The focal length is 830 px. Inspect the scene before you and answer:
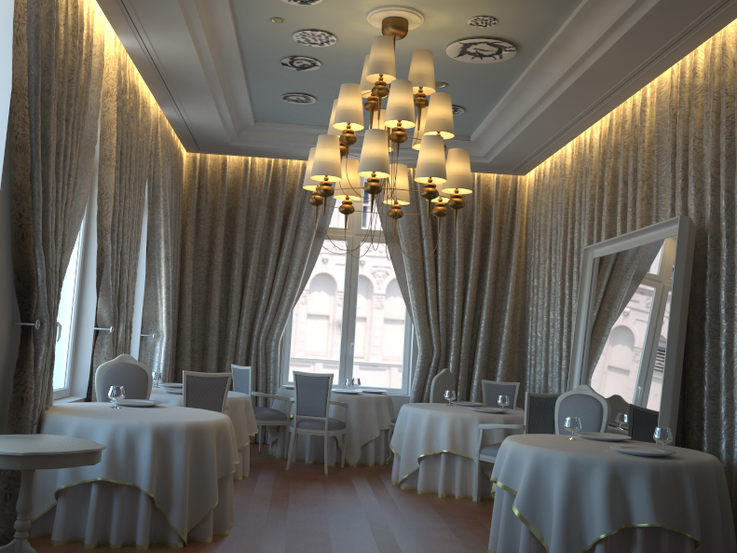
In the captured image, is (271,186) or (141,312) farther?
(271,186)

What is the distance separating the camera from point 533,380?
1145 cm

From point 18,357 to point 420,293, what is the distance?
6869 mm

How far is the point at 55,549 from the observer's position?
17.5 ft

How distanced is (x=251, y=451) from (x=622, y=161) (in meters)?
5.74

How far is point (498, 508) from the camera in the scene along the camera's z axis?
614 cm

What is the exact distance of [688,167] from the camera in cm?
727

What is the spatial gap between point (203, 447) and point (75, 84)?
2921 mm

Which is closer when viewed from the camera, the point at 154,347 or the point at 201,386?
the point at 201,386

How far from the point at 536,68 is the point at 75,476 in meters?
5.66

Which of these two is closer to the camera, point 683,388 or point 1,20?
point 1,20

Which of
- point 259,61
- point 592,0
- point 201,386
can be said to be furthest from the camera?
point 259,61

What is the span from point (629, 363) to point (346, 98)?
3420 millimetres

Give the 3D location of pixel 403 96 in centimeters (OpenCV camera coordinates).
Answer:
(28, -144, 659)

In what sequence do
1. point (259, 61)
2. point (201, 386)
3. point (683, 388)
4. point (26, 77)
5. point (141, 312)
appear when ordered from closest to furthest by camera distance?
point (26, 77) < point (683, 388) < point (201, 386) < point (259, 61) < point (141, 312)

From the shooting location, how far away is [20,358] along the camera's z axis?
5746 mm

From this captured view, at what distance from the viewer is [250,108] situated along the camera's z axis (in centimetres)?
1013

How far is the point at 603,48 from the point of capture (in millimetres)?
7136

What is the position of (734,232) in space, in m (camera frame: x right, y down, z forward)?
(2.82, -0.34, 6.52)

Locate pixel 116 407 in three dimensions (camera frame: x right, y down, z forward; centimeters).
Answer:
(-196, 101, 635)

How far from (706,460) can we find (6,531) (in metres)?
4.65

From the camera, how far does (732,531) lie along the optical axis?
5700mm

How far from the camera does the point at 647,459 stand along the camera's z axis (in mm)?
5453
